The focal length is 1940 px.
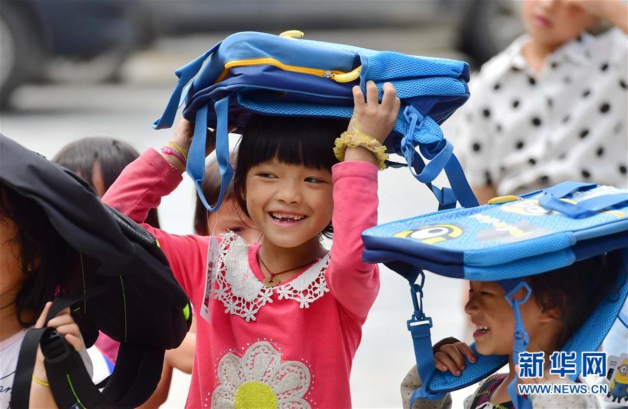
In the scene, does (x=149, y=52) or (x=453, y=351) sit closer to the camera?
(x=453, y=351)

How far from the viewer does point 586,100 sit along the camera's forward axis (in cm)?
757

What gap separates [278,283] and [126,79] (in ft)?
53.7

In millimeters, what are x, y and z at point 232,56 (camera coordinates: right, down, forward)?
(-184, -336, 4410)

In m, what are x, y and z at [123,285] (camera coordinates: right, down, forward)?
(-0.42, 0.18, 4.31)

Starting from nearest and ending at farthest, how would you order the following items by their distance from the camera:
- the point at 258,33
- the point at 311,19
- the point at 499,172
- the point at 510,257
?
the point at 510,257 → the point at 258,33 → the point at 499,172 → the point at 311,19

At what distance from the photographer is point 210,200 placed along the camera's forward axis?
20.4 feet

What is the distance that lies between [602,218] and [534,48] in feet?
13.2

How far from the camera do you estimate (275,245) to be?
191 inches

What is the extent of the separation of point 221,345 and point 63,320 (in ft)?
2.64

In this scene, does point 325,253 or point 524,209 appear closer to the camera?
point 524,209

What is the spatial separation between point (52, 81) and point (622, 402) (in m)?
16.1

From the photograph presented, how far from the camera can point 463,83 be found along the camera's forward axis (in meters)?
4.62

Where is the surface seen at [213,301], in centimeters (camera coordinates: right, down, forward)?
(-25, 24, 484)

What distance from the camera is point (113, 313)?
174 inches

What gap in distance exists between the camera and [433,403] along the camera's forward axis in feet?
14.9

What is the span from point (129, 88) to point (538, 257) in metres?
16.8

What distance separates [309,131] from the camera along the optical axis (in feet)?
15.2

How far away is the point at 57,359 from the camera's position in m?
3.91

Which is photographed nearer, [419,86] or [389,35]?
[419,86]

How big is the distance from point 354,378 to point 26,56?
933 centimetres

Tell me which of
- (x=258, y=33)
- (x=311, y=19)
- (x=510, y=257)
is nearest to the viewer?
(x=510, y=257)

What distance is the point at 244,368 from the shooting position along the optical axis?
468 centimetres
